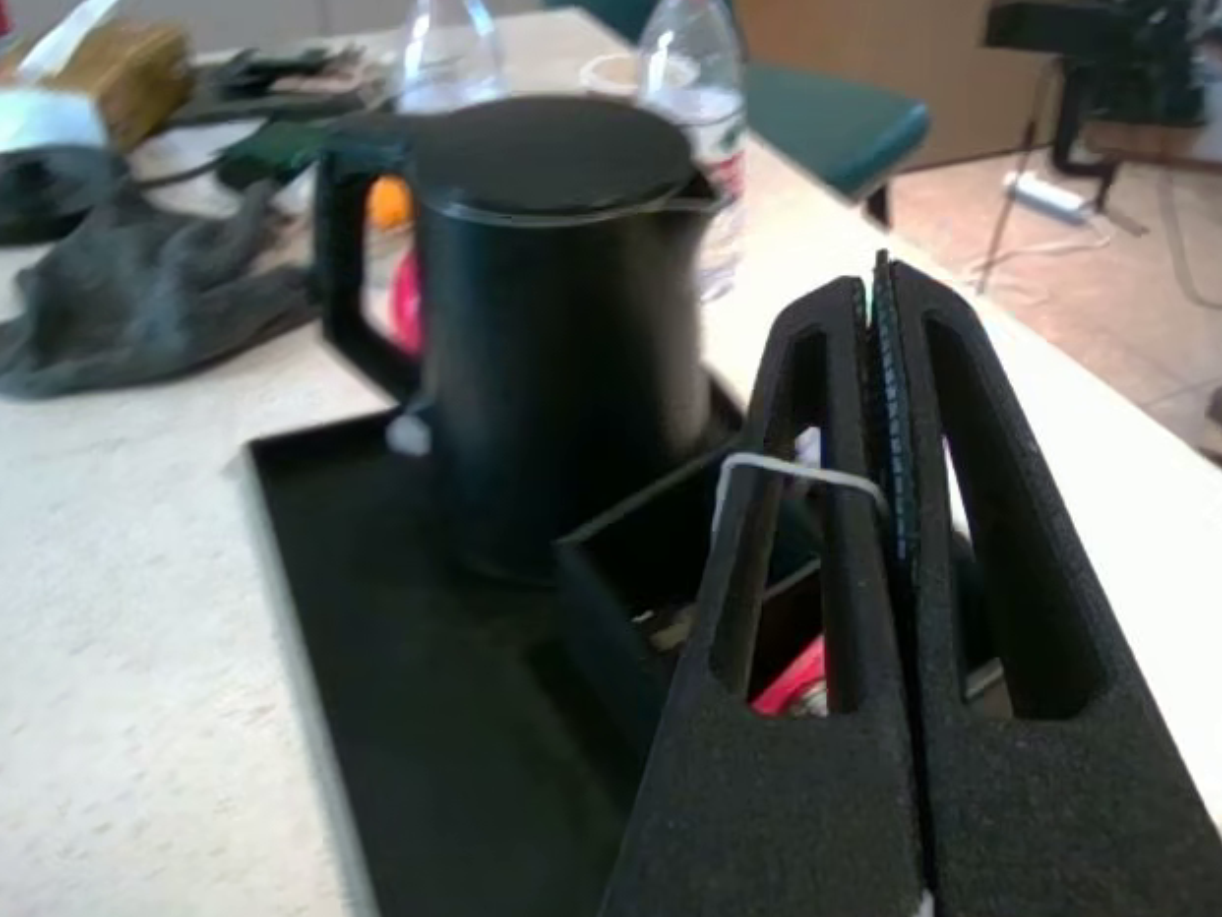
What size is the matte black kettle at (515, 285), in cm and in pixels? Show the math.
Actual span ~ 21.4 cm
Edge pixels: (515, 99), (515, 579)
Span in the image = 579 - 99 = 480 px
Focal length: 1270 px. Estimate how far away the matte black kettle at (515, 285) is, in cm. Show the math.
Distance = focal length * actual span / span in the image = 1270 * 21.4 / 480 = 56.6 cm
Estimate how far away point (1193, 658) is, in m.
0.540
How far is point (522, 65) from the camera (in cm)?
115.6
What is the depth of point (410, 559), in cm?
58.1
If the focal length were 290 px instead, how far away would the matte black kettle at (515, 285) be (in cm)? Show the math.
Distance = focal length * actual span / span in the image = 290 * 21.4 / 480 = 12.9 cm
